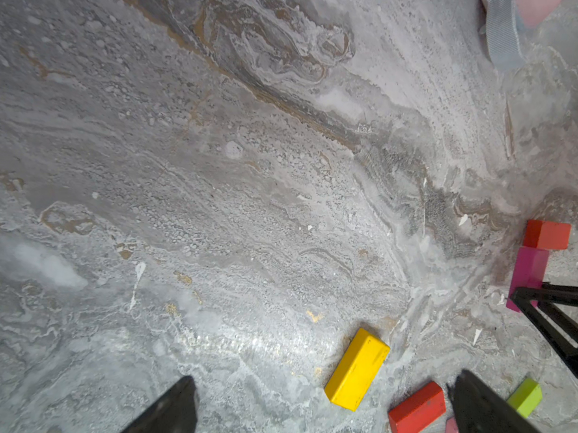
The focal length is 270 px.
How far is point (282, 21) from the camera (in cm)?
16.4
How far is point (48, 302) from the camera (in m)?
0.14
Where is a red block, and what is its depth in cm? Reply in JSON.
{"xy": [423, 407], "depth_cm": 26.1}
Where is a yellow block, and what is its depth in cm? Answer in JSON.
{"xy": [365, 355], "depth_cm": 21.8}
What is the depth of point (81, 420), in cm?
15.7
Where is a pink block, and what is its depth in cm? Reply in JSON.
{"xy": [531, 256], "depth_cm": 27.4}
